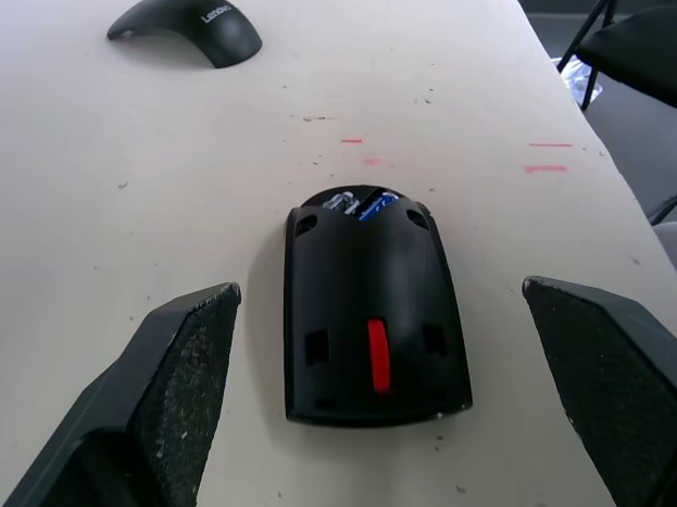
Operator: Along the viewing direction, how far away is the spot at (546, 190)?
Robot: 20 cm
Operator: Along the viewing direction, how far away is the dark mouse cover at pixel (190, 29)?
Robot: 26 cm
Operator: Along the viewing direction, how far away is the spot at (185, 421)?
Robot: 7 cm
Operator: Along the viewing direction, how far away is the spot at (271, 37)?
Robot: 30 cm
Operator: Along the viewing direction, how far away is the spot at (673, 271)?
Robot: 17 cm
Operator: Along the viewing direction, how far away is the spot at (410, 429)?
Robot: 13 cm
